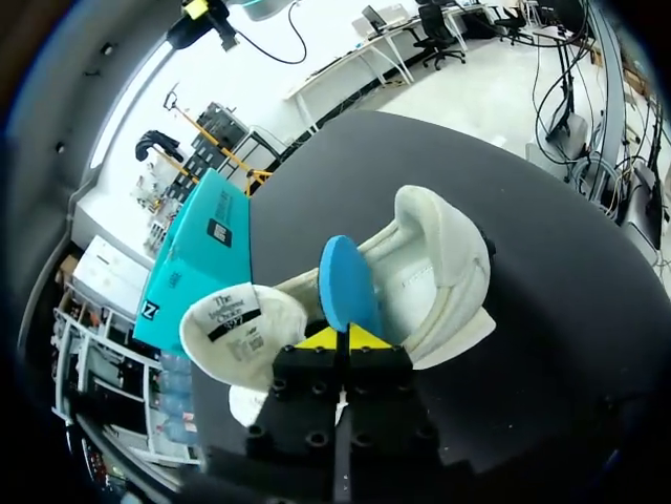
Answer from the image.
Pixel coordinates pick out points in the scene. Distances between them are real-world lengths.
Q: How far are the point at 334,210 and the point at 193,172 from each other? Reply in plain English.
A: Looks like 2.68 m.
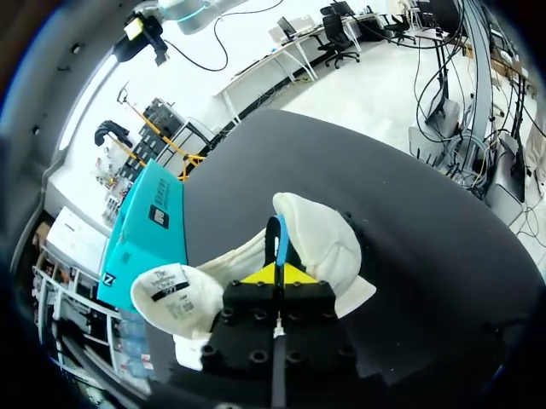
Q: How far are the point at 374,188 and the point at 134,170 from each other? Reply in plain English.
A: Looks like 3.04 m.
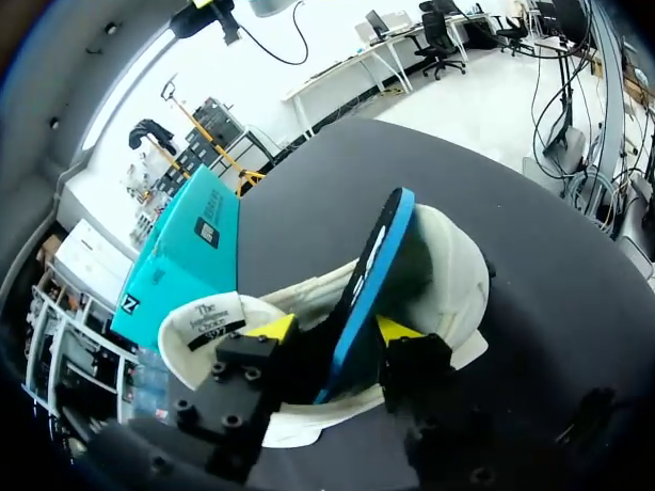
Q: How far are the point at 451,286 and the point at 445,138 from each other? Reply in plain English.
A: Looks like 1.83 m.
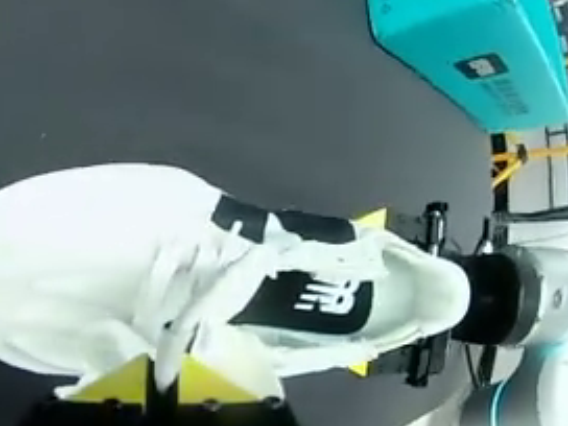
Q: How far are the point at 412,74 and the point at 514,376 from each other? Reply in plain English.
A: Looks like 0.36 m.
